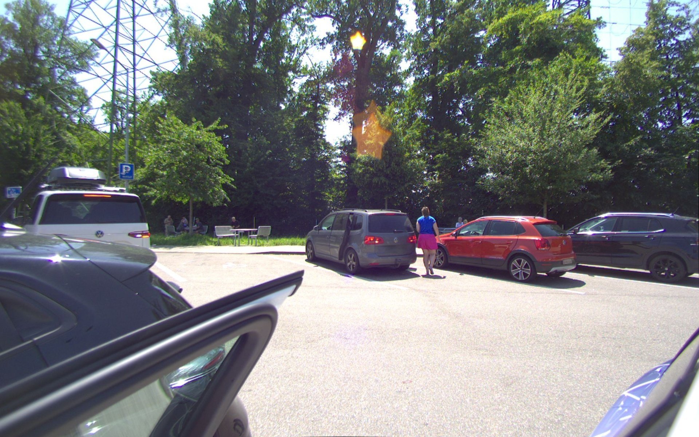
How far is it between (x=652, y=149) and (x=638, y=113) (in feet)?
9.05

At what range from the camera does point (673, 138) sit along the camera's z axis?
19.4 m

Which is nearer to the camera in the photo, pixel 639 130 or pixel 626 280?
pixel 626 280

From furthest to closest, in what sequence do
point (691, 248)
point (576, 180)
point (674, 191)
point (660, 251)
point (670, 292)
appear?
1. point (674, 191)
2. point (576, 180)
3. point (660, 251)
4. point (691, 248)
5. point (670, 292)

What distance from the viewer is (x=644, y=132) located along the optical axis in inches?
745

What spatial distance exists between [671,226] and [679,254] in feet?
2.08

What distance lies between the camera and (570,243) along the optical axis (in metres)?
8.33

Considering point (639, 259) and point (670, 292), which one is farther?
point (639, 259)

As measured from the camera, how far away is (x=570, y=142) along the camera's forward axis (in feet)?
51.6

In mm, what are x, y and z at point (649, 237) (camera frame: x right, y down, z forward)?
(7317, 529, 8683)

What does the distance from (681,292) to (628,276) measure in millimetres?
1713

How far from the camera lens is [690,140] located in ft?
62.5

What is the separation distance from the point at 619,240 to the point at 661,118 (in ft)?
67.8

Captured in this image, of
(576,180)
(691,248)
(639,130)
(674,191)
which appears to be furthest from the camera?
(639,130)

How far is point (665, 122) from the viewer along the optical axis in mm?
22121

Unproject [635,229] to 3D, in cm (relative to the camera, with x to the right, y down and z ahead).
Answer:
(722, 38, 897)

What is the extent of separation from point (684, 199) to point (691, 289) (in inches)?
666

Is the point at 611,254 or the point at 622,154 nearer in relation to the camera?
the point at 611,254

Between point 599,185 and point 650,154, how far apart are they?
3.03m

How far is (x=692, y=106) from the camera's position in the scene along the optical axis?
22.7m

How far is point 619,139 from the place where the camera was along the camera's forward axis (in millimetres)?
20505

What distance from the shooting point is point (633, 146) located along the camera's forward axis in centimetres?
2089

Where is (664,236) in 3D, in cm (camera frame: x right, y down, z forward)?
(750, 50, 848)
